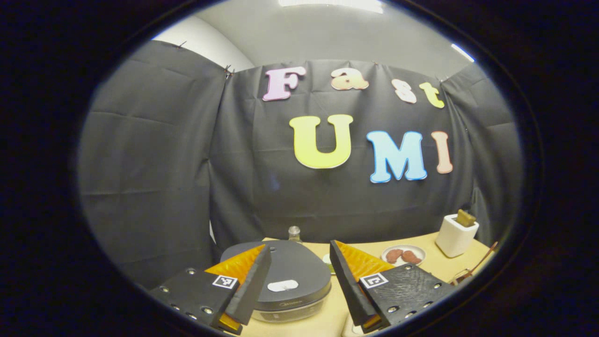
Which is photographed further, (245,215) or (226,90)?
(226,90)

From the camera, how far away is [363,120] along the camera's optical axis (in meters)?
0.753

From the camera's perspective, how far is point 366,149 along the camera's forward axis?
737 mm

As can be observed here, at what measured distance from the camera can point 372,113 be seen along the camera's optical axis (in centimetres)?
74.8

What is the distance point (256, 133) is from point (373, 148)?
668mm

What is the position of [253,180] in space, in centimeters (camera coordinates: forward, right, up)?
(80.4, -25.5, -7.3)

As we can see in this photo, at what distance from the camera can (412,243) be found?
47.5 cm

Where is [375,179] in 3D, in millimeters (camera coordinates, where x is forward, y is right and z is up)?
(712, 401, -63)

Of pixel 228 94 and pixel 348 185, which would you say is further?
pixel 228 94

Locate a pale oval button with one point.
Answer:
(282,284)

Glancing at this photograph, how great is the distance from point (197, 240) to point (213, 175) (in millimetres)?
475

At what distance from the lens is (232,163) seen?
81.3cm

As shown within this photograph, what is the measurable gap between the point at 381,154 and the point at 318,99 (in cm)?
52.0

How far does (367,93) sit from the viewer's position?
76.6 cm

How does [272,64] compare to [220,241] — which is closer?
[220,241]

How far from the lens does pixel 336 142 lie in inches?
29.56

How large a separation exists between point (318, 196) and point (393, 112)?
74.0 centimetres

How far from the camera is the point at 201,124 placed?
79.0 cm
